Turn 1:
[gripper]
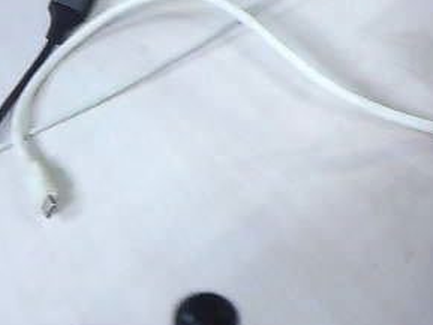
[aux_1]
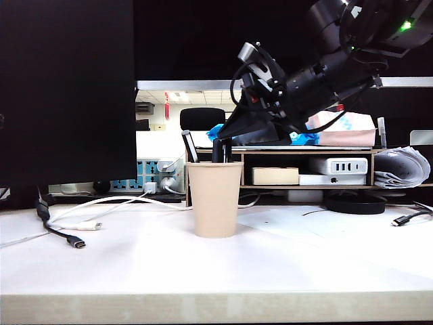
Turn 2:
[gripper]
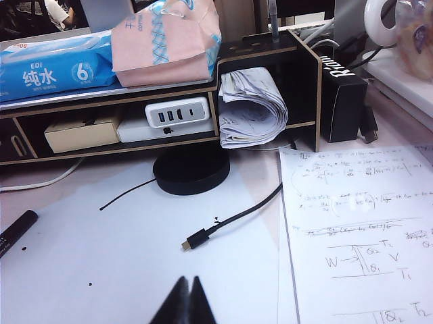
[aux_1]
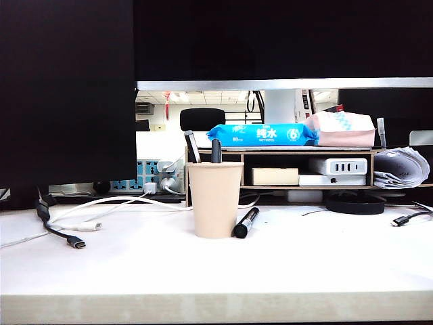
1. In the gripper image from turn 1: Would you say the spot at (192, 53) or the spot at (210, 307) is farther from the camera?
the spot at (192, 53)
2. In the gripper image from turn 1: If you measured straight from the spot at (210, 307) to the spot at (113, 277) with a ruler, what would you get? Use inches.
~6.7 in
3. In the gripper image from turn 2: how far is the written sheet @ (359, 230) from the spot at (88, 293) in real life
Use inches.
~9.7 in
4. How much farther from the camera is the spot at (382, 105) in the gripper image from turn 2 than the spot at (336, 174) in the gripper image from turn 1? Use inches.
9.1 in
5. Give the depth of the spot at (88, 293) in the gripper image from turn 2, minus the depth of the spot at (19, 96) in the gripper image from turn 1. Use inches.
-3.6 in
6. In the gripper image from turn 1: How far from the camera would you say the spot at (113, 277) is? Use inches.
~10.9 in
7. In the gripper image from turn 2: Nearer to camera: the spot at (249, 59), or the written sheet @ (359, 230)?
the written sheet @ (359, 230)
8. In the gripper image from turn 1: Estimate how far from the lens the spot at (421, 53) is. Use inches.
~11.4 in
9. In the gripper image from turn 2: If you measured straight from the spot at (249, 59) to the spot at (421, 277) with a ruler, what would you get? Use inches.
~13.0 in
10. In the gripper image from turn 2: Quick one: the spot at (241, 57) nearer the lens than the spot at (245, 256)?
nope
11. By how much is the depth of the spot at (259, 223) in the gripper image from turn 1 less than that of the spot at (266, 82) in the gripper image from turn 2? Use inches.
3.7 in
